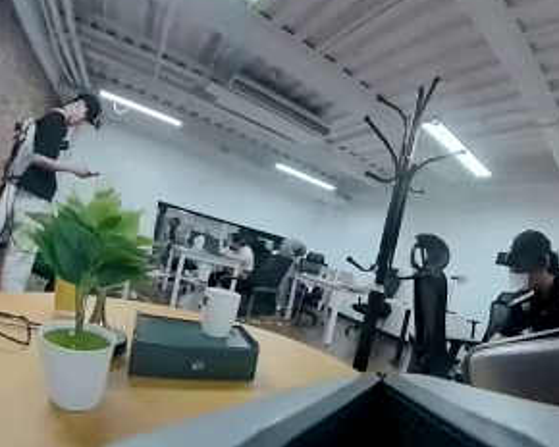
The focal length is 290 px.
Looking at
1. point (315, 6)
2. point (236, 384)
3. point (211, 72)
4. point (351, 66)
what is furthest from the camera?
point (211, 72)

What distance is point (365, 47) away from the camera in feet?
7.752

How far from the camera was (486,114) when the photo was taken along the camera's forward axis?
2.477 meters

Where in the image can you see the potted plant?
[81, 301]

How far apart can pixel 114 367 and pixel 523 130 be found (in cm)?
346.9

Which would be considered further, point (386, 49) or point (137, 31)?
point (137, 31)

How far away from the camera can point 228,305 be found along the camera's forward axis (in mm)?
605

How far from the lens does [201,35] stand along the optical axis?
2.984 m

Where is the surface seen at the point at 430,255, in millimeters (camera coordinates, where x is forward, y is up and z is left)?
(1112, -137, -628)

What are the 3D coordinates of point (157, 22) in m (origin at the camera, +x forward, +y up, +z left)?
(2.900, 2.116, 1.434)

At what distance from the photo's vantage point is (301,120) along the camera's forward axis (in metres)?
3.612

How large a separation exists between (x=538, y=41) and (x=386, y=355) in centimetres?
372.7

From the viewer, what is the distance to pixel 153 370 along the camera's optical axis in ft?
1.623

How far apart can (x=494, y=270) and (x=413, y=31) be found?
115.74 inches

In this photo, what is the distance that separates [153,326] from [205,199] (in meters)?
4.931

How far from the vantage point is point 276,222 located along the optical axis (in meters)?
5.645

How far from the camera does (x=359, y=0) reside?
1887 mm

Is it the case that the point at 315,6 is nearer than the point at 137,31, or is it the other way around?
the point at 315,6
